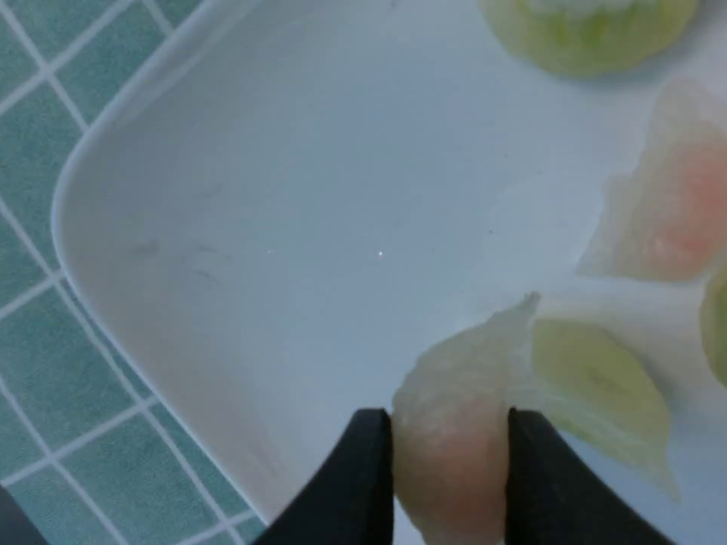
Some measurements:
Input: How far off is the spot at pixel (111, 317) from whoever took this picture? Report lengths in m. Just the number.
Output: 0.188
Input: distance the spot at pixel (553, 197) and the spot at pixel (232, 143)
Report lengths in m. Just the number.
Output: 0.084
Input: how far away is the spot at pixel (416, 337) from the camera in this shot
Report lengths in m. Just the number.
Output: 0.187
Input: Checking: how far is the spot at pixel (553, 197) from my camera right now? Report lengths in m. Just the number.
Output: 0.167
